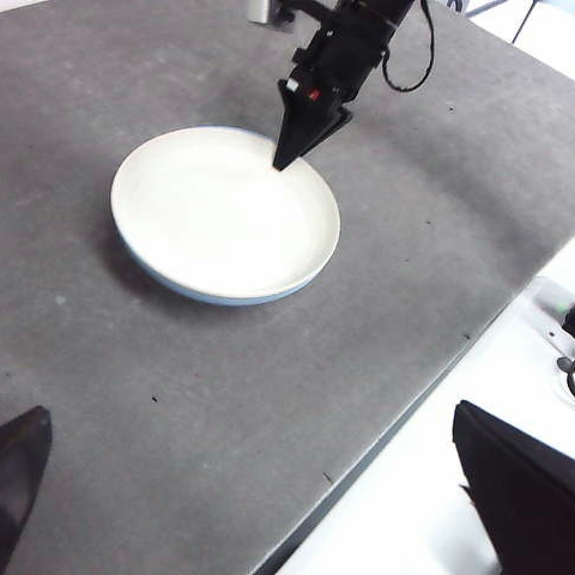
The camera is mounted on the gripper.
Query: How far forward until the jaws are level with the white plate at <234, 230>?
1. 41.1 centimeters
2. 29.1 centimeters
3. 20.6 centimeters
Result: 1. 41.1 centimeters
Query: With respect to the gripper, is the white plate at <234, 230> located on the left or on the right?
1. right
2. left
Result: 2. left
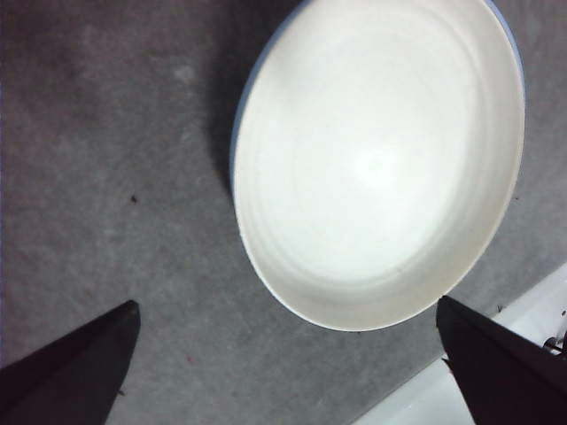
Query: How far forward until the jaws are level with the white plate at <378, 127>?
1. 3.0 centimeters
2. 6.6 centimeters
3. 1.4 centimeters
4. 14.3 centimeters
Result: 4. 14.3 centimeters
Query: With respect to the gripper, is the white plate at <378, 127> located on the left or on the right?
1. right
2. left
Result: 1. right
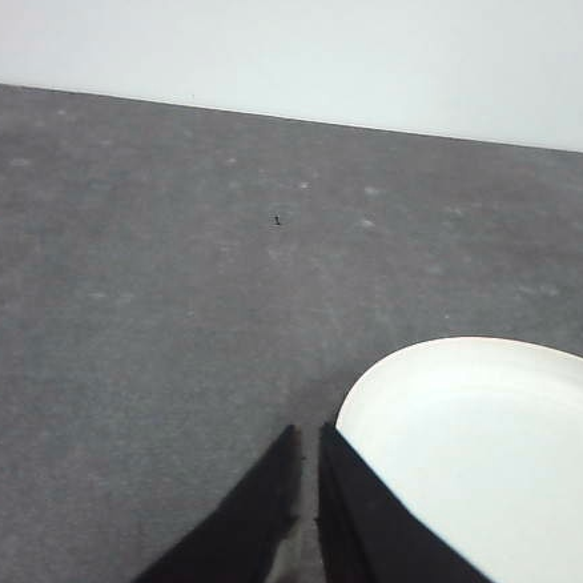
Query: How far forward until the jaws are level with the white plate at <577, 486>?
1. 37.7 centimeters
2. 22.6 centimeters
3. 13.5 centimeters
4. 63.0 centimeters
Result: 3. 13.5 centimeters
Query: With respect to the gripper, is the white plate at <577, 486> located on the left or on the right?
1. right
2. left
Result: 1. right
